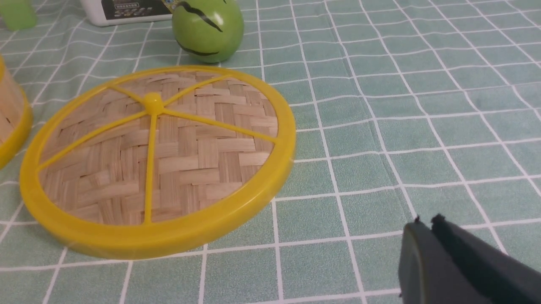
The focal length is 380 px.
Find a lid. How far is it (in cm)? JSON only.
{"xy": [157, 160], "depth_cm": 28.3}
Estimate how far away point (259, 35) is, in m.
0.492
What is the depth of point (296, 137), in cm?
34.1
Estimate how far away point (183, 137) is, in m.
0.297
